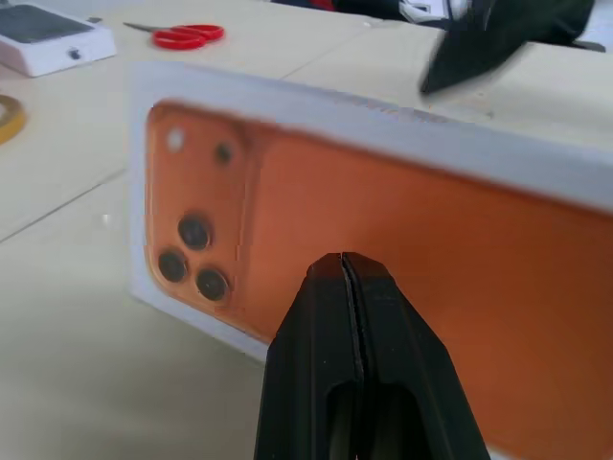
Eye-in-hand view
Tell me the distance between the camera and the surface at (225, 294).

13.6 centimeters

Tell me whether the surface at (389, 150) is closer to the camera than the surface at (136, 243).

yes

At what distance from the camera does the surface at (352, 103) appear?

10.3 centimeters

